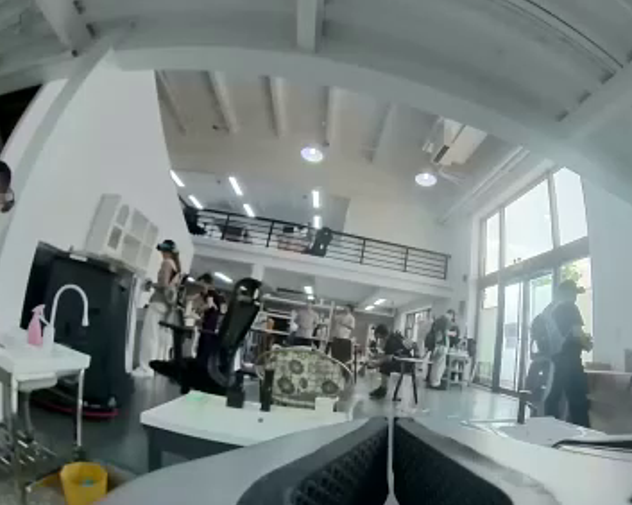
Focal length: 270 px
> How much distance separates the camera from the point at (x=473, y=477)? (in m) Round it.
about 0.05 m
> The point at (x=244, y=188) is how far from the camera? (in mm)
about 7209 mm
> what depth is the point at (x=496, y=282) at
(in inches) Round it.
about 194 in
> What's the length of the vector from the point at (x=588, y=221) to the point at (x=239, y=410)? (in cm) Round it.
about 444 cm
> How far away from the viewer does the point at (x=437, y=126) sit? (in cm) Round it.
about 503 cm
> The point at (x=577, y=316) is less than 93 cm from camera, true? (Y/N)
N
